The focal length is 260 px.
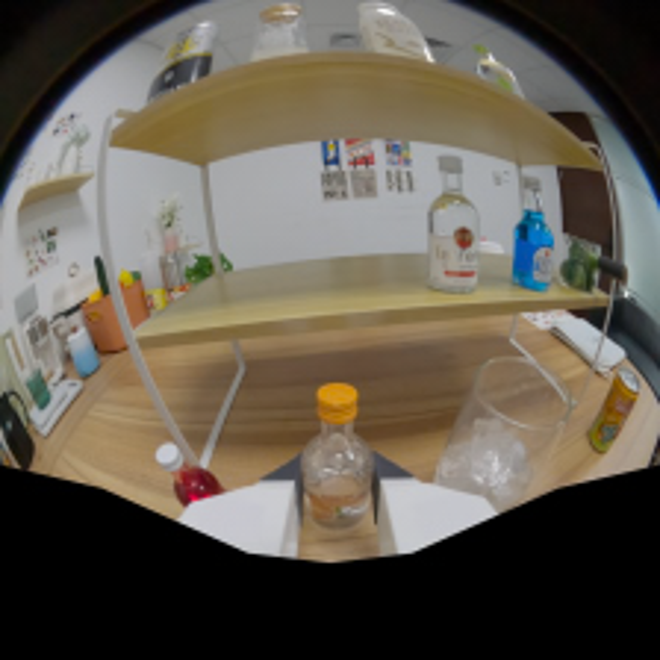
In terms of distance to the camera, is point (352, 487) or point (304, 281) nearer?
point (352, 487)

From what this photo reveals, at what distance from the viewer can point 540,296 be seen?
150 millimetres

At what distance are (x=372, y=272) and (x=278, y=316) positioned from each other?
0.12m

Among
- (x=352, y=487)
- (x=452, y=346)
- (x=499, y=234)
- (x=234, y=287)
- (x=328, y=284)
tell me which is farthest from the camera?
(x=499, y=234)

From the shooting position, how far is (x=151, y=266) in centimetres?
53.3

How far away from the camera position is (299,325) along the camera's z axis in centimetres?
14.9

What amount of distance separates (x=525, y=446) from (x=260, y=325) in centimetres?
15.5

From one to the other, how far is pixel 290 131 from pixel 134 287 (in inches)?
22.76

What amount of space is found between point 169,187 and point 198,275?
67.4cm

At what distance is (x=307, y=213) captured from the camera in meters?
1.78

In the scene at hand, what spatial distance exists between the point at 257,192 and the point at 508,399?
2018mm

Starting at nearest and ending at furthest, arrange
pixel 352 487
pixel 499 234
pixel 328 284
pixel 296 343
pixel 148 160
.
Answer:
pixel 352 487, pixel 328 284, pixel 296 343, pixel 148 160, pixel 499 234

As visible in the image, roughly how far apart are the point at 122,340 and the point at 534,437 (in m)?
0.75

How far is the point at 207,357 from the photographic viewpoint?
44.1 centimetres

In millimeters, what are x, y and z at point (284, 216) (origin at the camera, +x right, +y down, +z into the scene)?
(-345, -870, 1786)

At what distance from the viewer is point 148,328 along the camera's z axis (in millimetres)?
161

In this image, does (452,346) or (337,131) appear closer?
(337,131)

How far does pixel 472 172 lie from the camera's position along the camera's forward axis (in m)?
1.60

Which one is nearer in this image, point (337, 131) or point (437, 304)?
point (437, 304)

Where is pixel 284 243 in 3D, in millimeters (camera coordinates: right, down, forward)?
(-352, -682, 1876)

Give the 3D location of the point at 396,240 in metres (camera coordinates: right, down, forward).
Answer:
(0.516, -0.718, 1.881)

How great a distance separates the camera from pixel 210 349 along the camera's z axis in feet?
1.55

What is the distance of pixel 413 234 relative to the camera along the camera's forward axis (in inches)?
73.16
